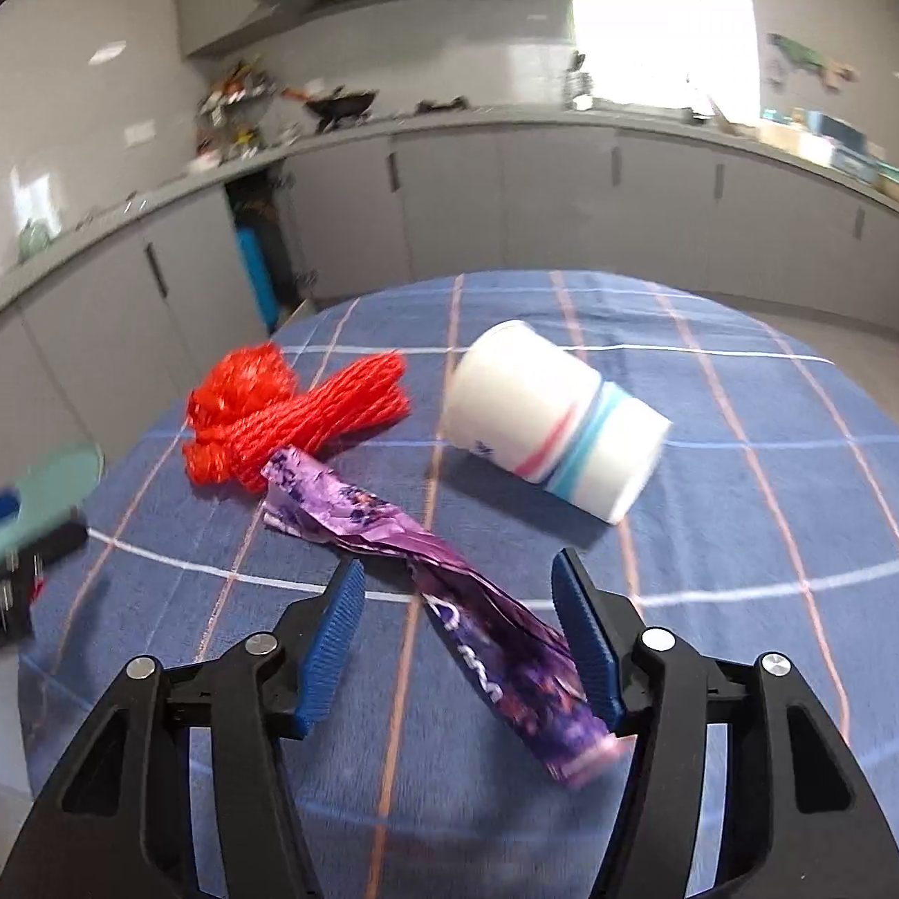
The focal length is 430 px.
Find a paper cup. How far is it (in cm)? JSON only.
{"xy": [525, 404], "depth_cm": 17.0}
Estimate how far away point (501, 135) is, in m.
1.182
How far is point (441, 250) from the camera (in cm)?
154.3
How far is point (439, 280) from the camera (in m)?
0.375
